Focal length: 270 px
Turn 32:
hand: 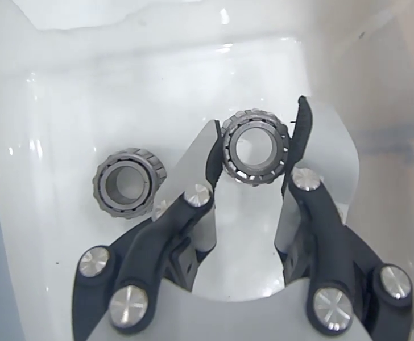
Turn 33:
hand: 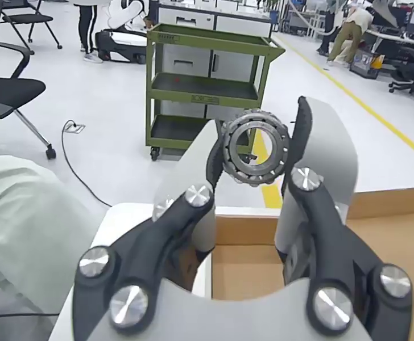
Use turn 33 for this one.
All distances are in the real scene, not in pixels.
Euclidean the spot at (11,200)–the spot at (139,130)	1424 millimetres.
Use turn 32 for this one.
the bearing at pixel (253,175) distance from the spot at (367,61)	71 millimetres.
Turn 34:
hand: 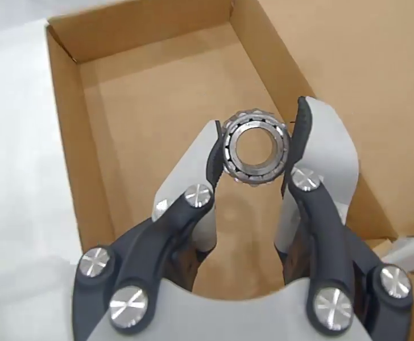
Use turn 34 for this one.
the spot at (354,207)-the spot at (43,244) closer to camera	The spot at (354,207).
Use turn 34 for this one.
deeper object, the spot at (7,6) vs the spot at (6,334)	The spot at (7,6).
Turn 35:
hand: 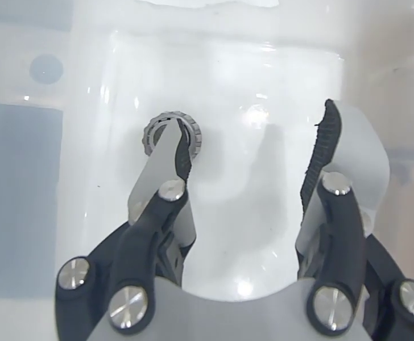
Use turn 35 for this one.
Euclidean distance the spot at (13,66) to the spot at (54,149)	68 millimetres.
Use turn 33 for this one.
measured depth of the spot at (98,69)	2891 millimetres.
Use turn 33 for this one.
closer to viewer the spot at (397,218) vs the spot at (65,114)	The spot at (397,218).
